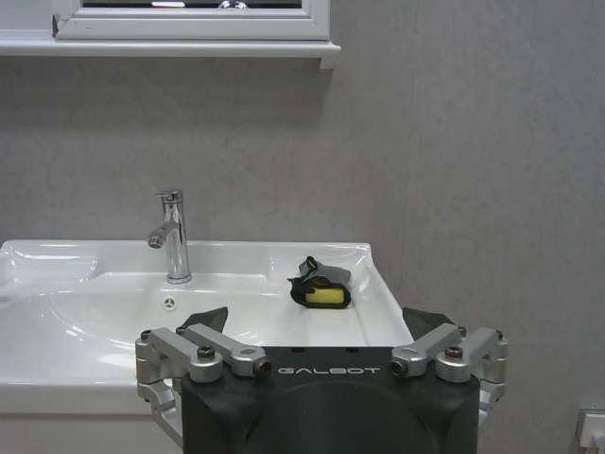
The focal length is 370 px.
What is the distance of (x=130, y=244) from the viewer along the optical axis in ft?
2.65

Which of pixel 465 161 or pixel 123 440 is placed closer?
pixel 123 440

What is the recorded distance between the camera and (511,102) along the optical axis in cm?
76.3

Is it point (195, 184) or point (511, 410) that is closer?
point (195, 184)

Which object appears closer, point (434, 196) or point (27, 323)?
point (27, 323)

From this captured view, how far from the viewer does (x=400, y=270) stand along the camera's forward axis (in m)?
0.84

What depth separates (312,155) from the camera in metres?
0.79

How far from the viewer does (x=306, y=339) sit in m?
0.56

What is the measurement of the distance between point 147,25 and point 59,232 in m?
0.49

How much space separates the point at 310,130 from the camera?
0.78 metres

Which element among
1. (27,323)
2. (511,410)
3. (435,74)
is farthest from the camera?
(511,410)

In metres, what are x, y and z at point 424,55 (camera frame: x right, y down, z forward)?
(0.258, -0.354, 0.746)

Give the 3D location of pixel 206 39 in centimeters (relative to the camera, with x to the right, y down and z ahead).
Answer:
(-15.8, -33.2, 64.1)

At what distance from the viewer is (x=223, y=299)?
714 millimetres

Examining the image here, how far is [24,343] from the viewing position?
0.62 m

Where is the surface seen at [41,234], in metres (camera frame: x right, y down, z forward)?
(-0.576, 0.009, 0.825)

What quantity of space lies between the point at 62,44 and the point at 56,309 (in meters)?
0.48

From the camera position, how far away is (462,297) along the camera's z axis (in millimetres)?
849

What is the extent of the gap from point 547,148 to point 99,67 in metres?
0.95

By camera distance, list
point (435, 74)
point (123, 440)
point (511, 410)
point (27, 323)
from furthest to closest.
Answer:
1. point (511, 410)
2. point (435, 74)
3. point (27, 323)
4. point (123, 440)

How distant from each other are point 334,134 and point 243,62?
235 mm

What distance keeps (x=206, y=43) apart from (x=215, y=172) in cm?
25.4

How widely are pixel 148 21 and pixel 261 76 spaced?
8.83 inches
